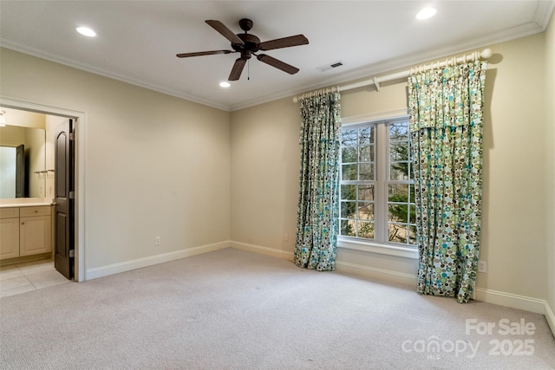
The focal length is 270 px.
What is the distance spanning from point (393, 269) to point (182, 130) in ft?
12.3

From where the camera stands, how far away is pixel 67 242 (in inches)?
136

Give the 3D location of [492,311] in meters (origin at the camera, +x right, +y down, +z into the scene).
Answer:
(2.03, 1.20, 2.56)

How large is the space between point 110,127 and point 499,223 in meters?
4.70

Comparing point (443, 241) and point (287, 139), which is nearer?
point (443, 241)

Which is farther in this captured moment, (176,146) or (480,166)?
(176,146)

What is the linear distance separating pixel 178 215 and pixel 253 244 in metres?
1.39

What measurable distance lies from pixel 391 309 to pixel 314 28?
281cm

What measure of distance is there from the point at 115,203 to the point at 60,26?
209 cm

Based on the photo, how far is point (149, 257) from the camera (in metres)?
4.05

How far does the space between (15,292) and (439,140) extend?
16.3 feet

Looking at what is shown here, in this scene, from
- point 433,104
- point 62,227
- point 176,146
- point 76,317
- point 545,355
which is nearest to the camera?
point 545,355

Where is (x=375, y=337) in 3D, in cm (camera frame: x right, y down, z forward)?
(78, 121, 214)

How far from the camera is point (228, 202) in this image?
5.22 meters

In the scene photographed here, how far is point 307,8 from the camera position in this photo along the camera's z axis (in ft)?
7.55

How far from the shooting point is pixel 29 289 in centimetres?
313

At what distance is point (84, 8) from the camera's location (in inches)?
90.0

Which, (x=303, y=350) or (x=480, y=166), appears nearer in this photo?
(x=303, y=350)

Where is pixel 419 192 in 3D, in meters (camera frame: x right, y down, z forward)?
(1.58, 0.09, 3.02)

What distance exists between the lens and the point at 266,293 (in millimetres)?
3010

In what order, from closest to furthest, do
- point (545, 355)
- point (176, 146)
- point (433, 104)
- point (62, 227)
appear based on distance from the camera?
1. point (545, 355)
2. point (433, 104)
3. point (62, 227)
4. point (176, 146)

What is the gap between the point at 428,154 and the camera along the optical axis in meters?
2.97

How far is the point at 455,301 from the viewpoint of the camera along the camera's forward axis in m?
2.75
